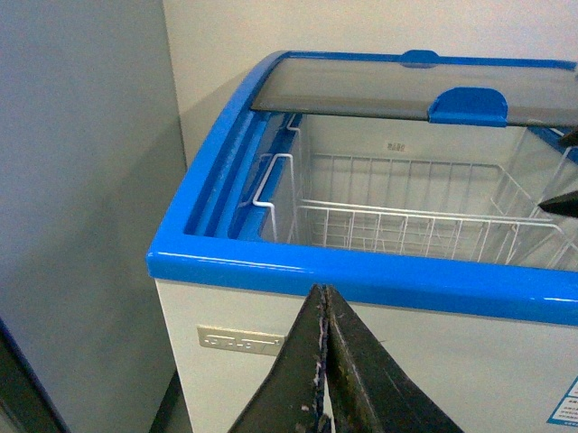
Input: 2 cm: is the blue handle wider than that? Answer yes or no.
Output: yes
Input: Estimate the actual length of the blue handle.
Output: 7.6 cm
Input: What's the distance from my viewpoint to the blue handle?
Output: 37.6 cm
